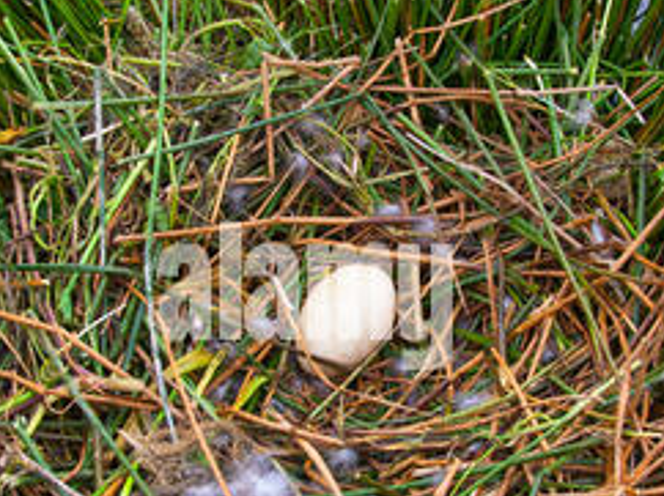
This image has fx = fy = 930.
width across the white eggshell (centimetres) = 6.3
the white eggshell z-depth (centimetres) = 66.6
